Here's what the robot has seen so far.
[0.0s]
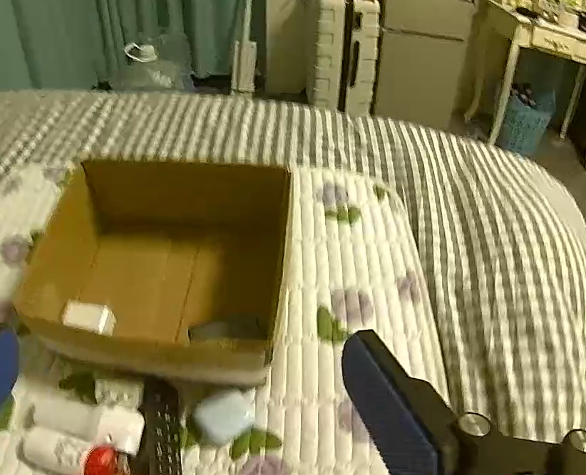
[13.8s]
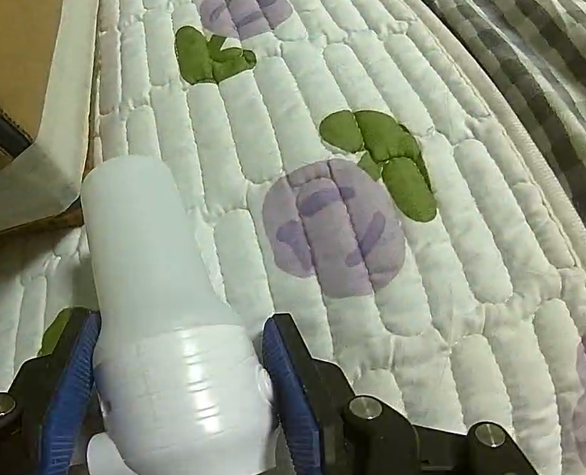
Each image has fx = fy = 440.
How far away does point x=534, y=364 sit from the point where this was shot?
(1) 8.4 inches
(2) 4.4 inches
2
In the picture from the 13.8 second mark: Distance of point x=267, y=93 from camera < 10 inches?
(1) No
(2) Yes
2
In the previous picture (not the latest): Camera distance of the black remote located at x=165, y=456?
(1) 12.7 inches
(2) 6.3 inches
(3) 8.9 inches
1
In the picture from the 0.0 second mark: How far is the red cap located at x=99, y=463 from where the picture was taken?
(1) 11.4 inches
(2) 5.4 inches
1
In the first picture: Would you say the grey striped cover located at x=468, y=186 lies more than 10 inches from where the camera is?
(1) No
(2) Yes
2
